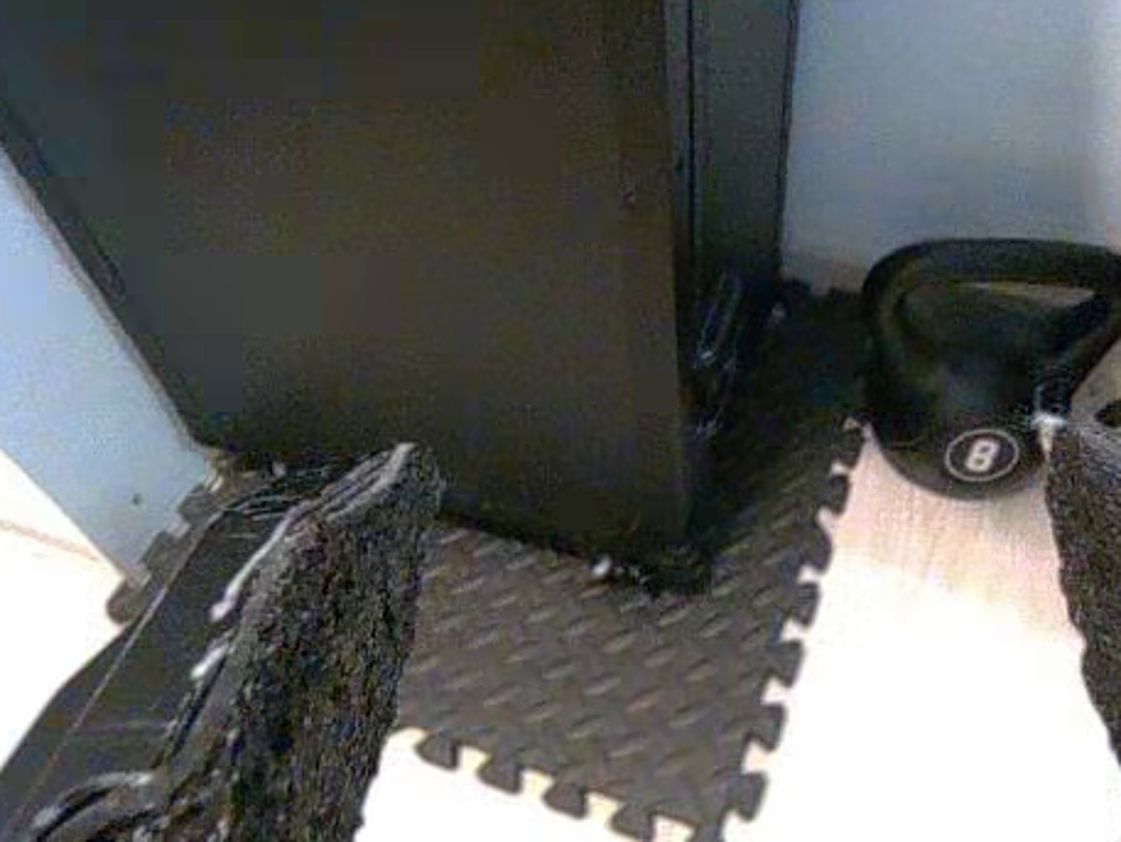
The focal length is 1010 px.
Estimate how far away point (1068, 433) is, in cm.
10.3
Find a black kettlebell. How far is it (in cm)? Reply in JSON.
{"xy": [992, 374], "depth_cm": 88.2}
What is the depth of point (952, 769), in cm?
79.7
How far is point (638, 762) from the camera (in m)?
0.795
